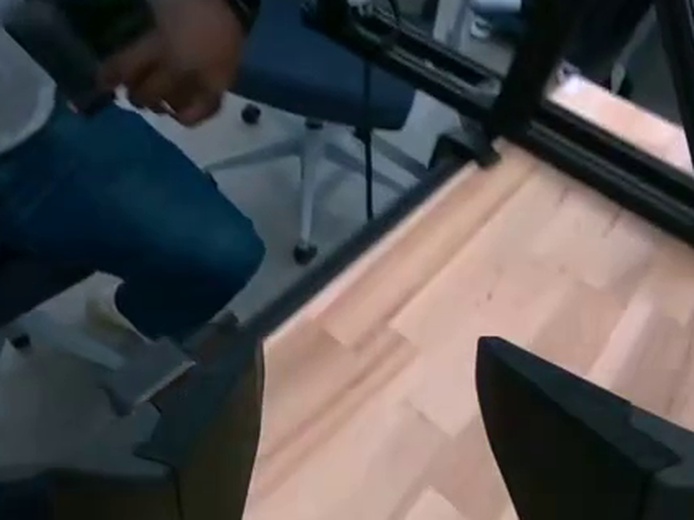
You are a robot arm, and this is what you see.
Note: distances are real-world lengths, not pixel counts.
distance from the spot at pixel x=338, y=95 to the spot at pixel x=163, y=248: 548 mm
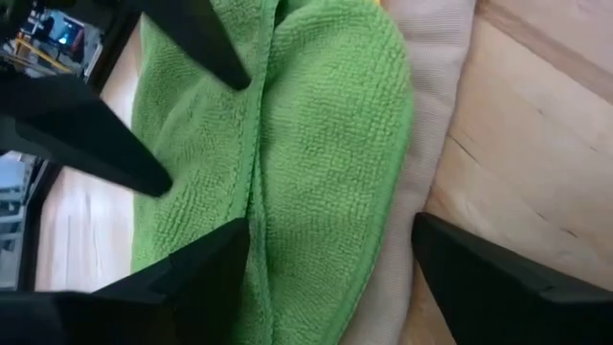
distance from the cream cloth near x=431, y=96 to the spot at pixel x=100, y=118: 142 mm
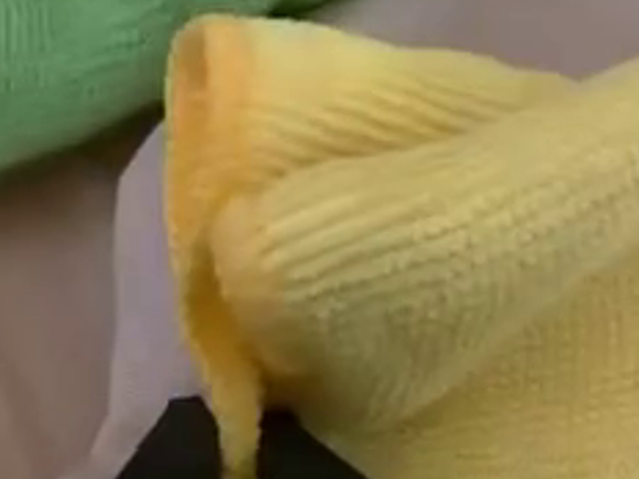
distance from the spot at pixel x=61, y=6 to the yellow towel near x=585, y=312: 85 mm
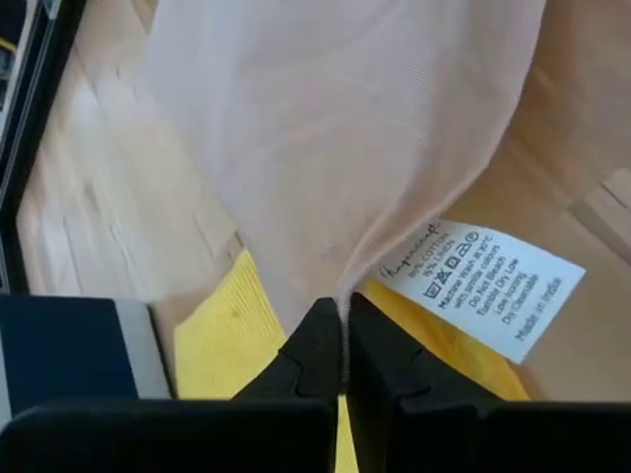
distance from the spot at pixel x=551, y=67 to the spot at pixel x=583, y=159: 31 mm
